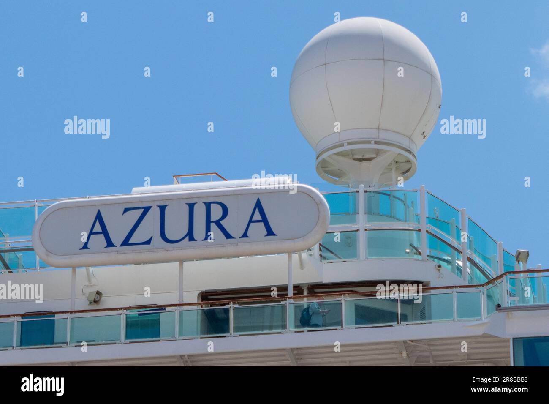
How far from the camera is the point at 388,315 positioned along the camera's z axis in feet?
72.3

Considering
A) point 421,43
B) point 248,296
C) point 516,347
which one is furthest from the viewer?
point 421,43

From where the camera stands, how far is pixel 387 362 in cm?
2289

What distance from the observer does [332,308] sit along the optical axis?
22.2 metres

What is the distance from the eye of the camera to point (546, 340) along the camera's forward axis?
20938mm

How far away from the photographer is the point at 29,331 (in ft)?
76.8

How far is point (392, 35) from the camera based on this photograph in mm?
30172

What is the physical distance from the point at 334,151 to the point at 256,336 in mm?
8488

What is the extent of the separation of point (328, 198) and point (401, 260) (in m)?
2.34

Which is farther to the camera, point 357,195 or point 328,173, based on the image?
point 328,173

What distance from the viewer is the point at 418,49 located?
99.7 feet

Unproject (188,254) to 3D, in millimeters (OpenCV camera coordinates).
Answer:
(-1762, 1078, 23875)

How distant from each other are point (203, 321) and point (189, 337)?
413 mm

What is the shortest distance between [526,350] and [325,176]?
11.5 metres

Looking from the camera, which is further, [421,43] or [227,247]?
[421,43]

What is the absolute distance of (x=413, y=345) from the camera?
22375mm

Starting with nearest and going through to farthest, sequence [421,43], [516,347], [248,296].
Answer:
1. [516,347]
2. [248,296]
3. [421,43]

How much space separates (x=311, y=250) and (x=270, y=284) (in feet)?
3.86

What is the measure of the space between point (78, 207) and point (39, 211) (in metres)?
2.98

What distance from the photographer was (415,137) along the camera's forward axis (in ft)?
99.7

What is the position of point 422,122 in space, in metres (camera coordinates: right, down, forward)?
(3.83, -2.07, 30.22)

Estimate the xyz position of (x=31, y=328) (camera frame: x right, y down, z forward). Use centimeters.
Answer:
(-488, 254, 2341)
